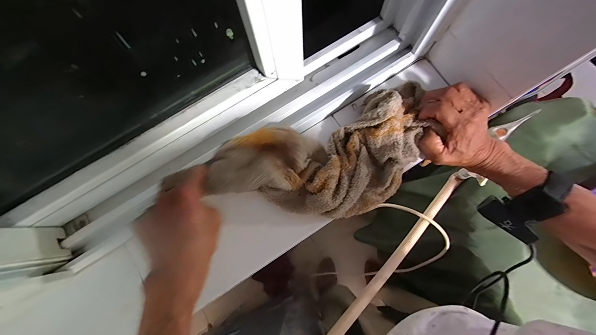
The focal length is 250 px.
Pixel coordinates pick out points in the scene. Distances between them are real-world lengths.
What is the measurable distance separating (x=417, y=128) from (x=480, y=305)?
1.219 feet

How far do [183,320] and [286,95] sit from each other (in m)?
0.299

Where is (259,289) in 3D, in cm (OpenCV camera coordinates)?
(-17.4, 55.4, 114.4)

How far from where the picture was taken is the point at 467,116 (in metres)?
0.303

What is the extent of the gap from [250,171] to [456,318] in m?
0.340

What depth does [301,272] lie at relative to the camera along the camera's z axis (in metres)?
1.094

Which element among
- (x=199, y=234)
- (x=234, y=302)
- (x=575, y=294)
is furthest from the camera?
(x=234, y=302)

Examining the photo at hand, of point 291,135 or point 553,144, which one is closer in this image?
point 291,135

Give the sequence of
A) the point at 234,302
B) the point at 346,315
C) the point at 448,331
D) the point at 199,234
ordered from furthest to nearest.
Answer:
1. the point at 234,302
2. the point at 346,315
3. the point at 448,331
4. the point at 199,234

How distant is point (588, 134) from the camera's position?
46.3 centimetres

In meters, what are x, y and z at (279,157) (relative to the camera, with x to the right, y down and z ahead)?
(-0.023, -0.013, 0.315)

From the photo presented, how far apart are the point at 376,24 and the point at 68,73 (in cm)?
39.4

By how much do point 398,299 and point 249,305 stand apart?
0.673 metres

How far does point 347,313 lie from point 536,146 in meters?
0.459

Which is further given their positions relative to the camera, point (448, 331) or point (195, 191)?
point (448, 331)

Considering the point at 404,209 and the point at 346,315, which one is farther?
the point at 404,209

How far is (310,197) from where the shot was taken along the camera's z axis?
312mm

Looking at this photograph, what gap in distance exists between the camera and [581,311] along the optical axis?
16.83 inches

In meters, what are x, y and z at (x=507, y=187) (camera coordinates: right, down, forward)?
(0.268, 0.025, 0.324)

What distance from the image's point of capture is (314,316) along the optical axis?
35.85 inches

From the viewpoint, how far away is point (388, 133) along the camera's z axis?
31.1cm

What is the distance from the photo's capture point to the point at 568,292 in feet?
1.391

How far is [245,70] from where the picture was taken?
0.986 ft
